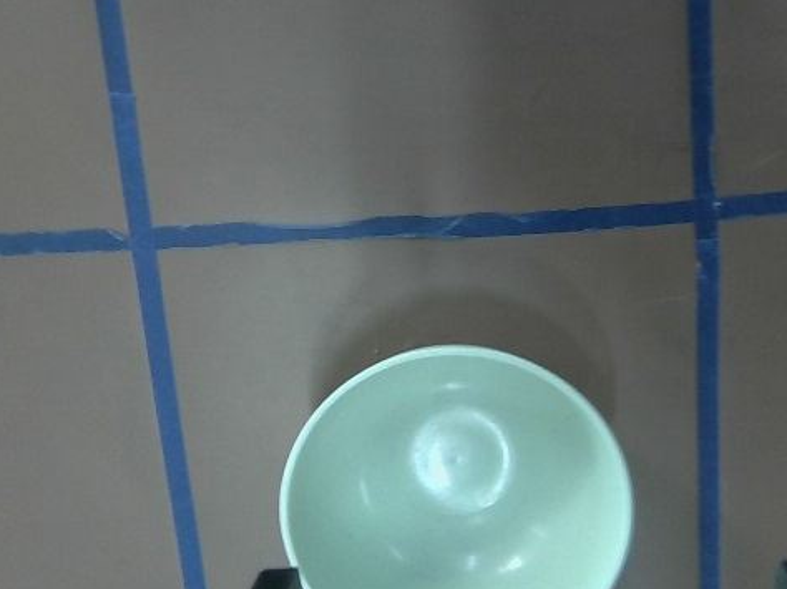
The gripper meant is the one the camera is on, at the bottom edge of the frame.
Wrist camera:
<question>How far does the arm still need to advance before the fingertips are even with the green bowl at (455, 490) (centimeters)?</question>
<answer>~17.6 cm</answer>
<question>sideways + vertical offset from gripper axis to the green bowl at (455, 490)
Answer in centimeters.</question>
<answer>2.1 cm to the left, then 4.4 cm down</answer>
